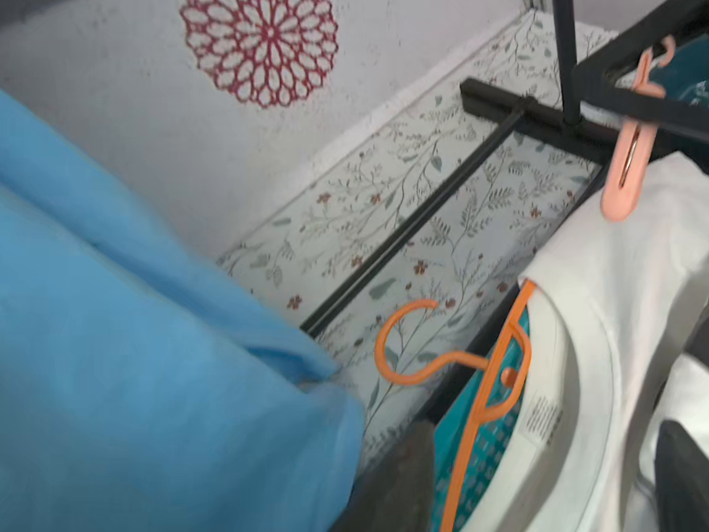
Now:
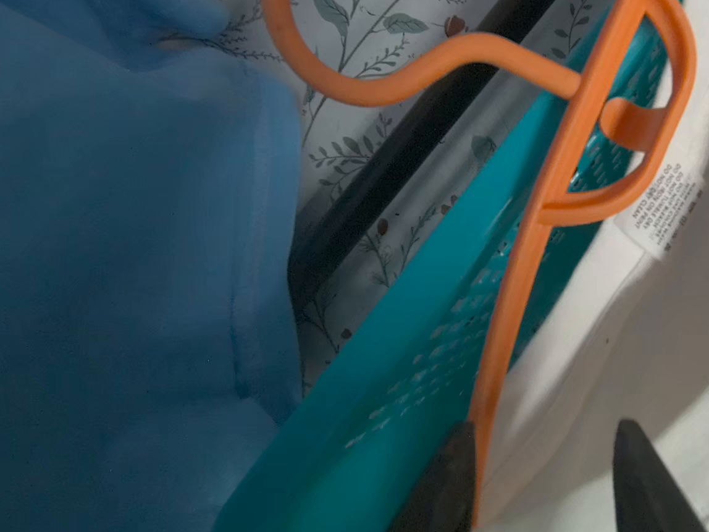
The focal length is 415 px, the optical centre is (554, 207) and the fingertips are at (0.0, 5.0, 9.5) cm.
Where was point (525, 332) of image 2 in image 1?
[468, 496]
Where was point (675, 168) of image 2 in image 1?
[543, 398]
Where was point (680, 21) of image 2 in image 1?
[526, 335]
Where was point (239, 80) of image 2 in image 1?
[337, 398]
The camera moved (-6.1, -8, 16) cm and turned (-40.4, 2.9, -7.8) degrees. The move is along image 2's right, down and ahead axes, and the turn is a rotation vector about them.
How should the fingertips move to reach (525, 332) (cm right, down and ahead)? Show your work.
Same point in image 1: (468, 496)
Lens distortion: small, but non-square pixels can throw off triangulation
Estimated depth ≈ 11.6 cm
Right of the camera ≈ -0.8 cm
Down from the camera ≈ 3.3 cm
From the fingertips = (right, down, depth) - fingertips = (-0.8, 3.3, 11.6) - (0.0, 5.0, 9.5) = (-0.8, -1.7, 2.1) cm
Would the fingertips close on that exact spot? no
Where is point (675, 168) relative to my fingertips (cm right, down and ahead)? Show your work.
Same point in image 1: (543, 398)
Lens distortion: small
With the camera's turn undone = (543, 398) rotated by (40.4, -2.9, 7.8) degrees = (518, 87)
Parallax in x = 518 - 675 = -157 px
Pixels from centre = 518 - 554 = -36 px
Depth = (focal length × move right - pixels from centre × move ahead) / parallax = (415 × (-6.1) - (-36) × 16) / (-157) = (-2531.5 - (-576)) / (-157) = -1955.5 / (-157) = 12.5 cm
Right of the camera = (x - centre x) × depth / focal length = (675 - 554) × 12.5 / 415 = 3.6 cm
Down from the camera = (y - centre y) × depth / focal length = (168 - 207) × 12.5 / 415 = -1.2 cm
From the fingertips = (right, down, depth) - fingertips = (3.6, -1.2, 12.5) - (0.0, 5.0, 9.5) = (3.6, -6.2, 3.0) cm
Would the fingertips close on that exact spot? no
